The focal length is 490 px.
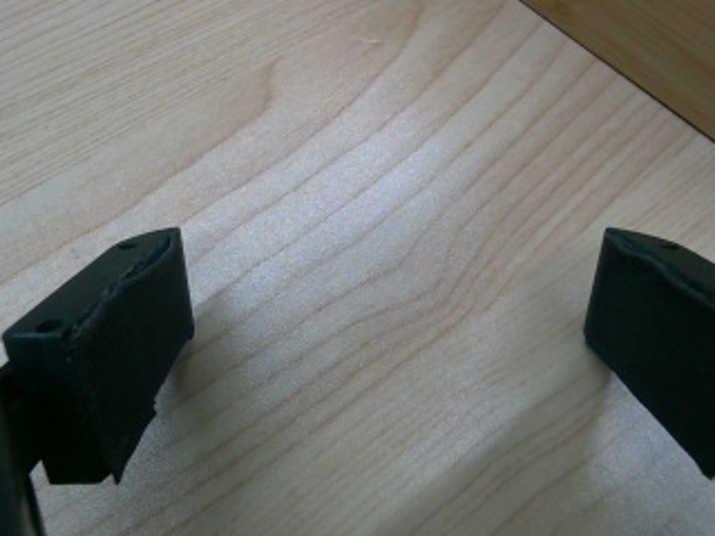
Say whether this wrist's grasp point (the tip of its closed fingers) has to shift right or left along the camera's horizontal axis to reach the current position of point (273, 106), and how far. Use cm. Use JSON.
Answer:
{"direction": "left", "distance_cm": 3.1}

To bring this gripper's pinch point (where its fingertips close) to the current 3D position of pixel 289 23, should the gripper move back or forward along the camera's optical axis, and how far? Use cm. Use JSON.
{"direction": "forward", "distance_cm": 2.3}

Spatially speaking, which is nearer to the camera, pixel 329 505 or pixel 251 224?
pixel 329 505

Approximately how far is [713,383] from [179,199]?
105 millimetres

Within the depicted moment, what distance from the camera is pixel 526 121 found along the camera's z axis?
121 mm

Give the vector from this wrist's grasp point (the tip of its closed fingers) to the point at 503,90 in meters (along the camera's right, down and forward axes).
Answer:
(0.028, -0.048, 0.013)

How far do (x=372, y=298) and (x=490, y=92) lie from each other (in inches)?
2.53

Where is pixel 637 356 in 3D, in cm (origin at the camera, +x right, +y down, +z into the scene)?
(4.5, 1.4, 7.7)

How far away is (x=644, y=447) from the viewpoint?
9.0 centimetres

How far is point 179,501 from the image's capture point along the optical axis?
0.086 m

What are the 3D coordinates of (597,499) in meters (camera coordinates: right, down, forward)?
(0.043, 0.042, 0.087)

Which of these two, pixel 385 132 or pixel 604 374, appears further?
pixel 385 132

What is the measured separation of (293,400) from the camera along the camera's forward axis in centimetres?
9.4

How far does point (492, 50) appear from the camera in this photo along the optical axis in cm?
13.1

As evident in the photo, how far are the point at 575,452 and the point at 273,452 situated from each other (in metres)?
0.056

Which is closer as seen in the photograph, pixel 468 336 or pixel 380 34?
pixel 468 336

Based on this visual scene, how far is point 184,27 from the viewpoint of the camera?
134 millimetres

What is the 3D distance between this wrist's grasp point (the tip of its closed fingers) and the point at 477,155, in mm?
35

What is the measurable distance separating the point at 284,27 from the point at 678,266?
0.374 ft

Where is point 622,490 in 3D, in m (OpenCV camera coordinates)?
(0.048, 0.040, 0.087)

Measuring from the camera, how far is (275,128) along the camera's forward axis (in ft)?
0.393

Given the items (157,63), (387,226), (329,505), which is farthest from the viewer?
(157,63)

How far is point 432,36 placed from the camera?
5.22 inches

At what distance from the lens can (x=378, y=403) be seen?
93 mm

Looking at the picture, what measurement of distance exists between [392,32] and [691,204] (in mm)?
87

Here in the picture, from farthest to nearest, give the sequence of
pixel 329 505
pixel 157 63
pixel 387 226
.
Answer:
pixel 157 63 → pixel 387 226 → pixel 329 505

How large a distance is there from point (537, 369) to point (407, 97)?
73 millimetres
